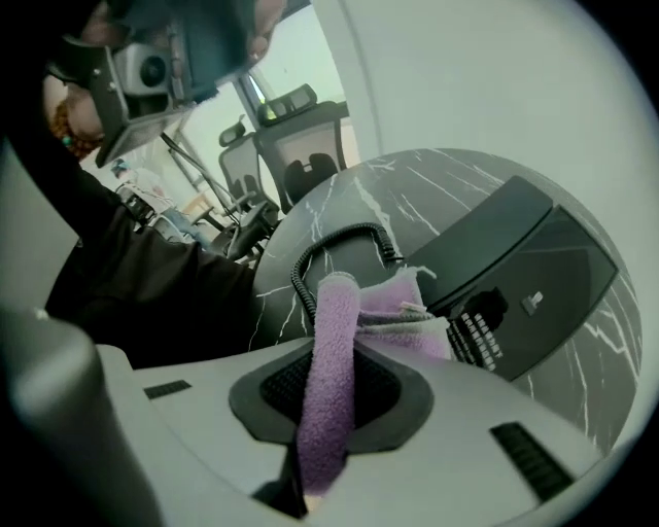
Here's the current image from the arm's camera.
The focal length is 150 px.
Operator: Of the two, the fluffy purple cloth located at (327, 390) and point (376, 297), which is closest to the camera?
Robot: The fluffy purple cloth located at (327, 390)
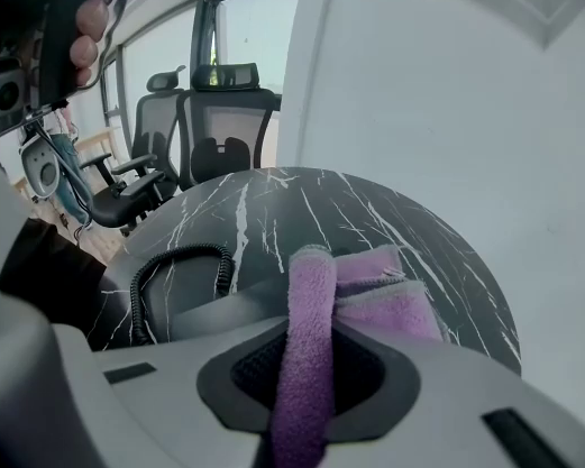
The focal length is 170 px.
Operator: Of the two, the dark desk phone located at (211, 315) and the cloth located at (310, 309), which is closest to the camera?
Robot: The cloth
